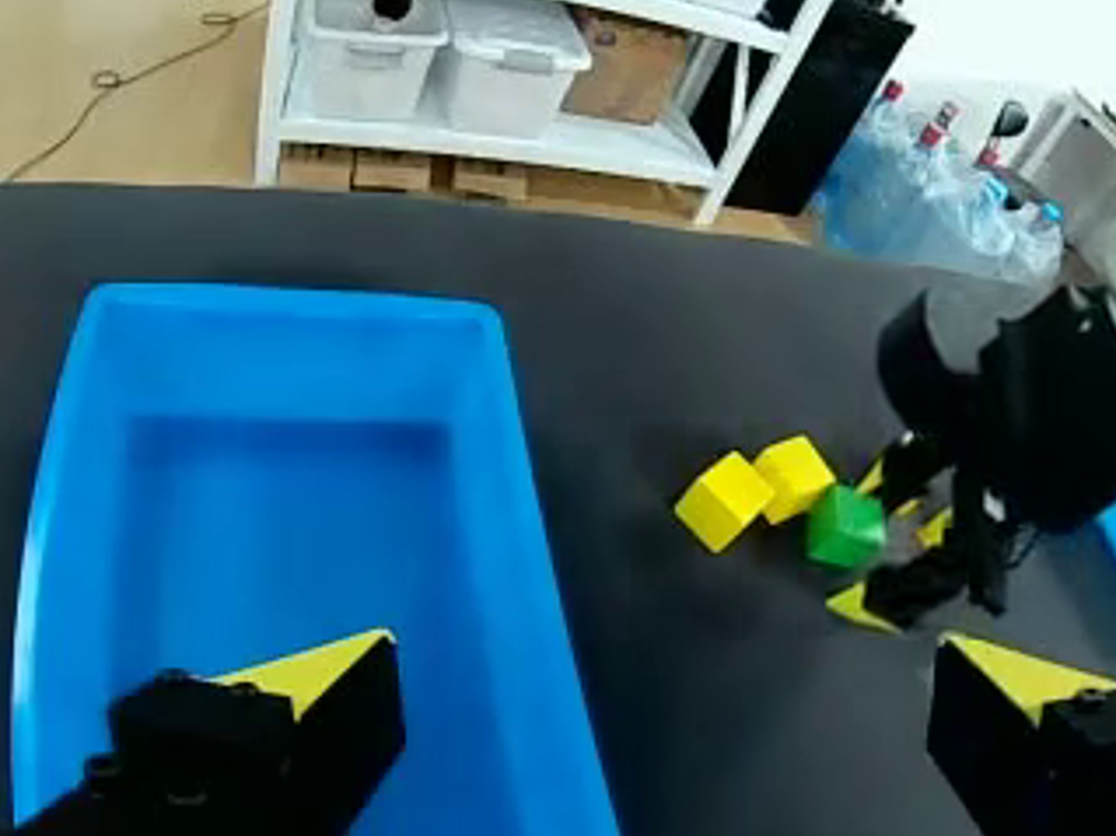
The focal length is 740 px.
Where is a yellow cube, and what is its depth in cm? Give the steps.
Position in the image: (725, 498)
Endpoints: (693, 532), (755, 470)
Apparent size = √((755 - 693)² + (532 - 470)²) = 88 px
Real size ≈ 4.1 cm
Distance = focal length · real size / apparent size = 740 · 4.1 / 88 = 34.5 cm
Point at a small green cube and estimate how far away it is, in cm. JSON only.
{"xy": [844, 519], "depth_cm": 35.5}
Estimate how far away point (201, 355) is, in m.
0.252
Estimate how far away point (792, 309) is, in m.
0.505
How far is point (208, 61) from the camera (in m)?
1.524
